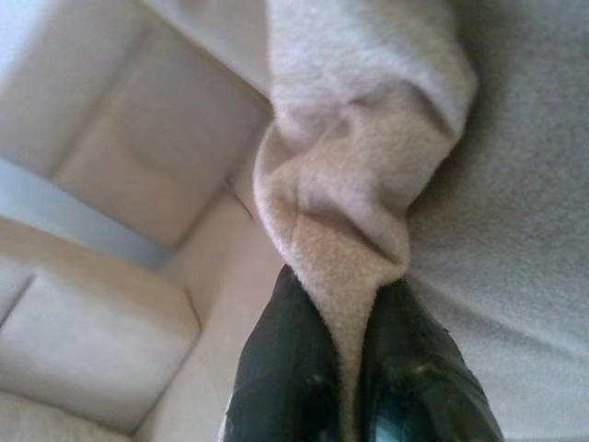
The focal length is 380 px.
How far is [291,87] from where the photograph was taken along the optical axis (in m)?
0.074

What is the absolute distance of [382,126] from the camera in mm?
65

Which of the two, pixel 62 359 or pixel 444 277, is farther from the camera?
pixel 62 359

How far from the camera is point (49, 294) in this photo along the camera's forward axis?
32.50 inches

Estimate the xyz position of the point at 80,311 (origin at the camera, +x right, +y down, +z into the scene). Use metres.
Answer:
(-0.490, 0.202, 0.839)

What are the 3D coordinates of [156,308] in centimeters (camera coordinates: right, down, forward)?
(-33.8, 20.8, 89.4)

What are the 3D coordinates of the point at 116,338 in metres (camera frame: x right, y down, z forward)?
(-0.421, 0.269, 0.863)

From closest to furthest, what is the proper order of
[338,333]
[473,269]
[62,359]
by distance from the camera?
[338,333], [473,269], [62,359]

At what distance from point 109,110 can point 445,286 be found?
3.564ft

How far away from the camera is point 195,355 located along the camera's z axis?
0.898 m

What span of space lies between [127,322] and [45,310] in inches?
6.94

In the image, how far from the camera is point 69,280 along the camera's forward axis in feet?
2.734

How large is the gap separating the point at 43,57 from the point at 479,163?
1.112 metres

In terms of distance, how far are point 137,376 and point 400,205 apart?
0.995 metres

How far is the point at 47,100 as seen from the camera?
0.931 m

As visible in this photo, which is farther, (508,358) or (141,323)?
(141,323)

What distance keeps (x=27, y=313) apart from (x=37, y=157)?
40.9 cm

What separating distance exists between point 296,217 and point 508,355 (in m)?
0.066

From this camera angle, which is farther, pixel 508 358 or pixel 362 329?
pixel 508 358

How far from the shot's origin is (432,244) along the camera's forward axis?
0.265 ft

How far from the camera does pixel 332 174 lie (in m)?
0.067

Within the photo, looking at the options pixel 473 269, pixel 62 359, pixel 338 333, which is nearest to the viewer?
pixel 338 333

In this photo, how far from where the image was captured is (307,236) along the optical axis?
6.7 cm
